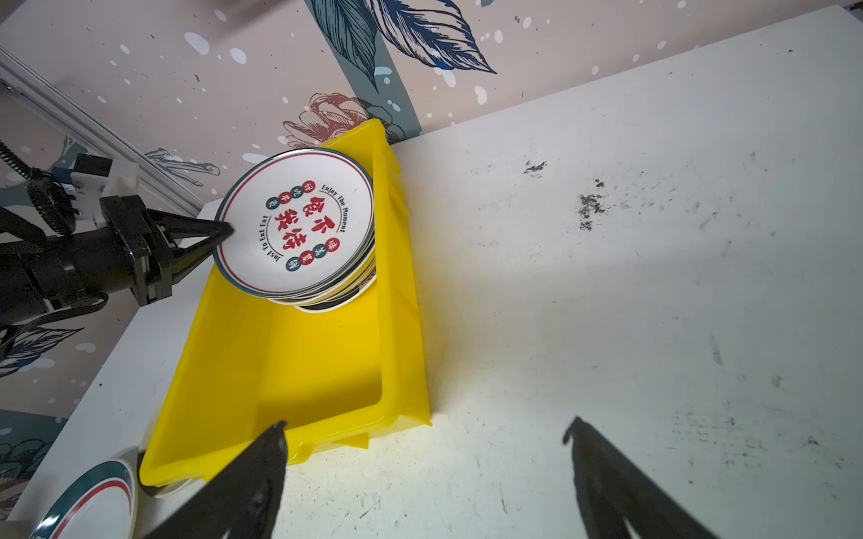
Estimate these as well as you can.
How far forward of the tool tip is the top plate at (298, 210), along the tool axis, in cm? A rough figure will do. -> roughly 33 cm
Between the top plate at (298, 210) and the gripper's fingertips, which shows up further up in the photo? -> the top plate at (298, 210)
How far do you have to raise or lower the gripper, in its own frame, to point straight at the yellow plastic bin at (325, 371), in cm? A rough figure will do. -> 17 cm down
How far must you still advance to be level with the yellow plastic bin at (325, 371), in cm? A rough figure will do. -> roughly 20 cm
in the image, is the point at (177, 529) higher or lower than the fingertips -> lower
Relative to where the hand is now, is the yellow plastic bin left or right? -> left
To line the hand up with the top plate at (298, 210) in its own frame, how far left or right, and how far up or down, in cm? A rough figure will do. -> 17 cm left, then 3 cm down
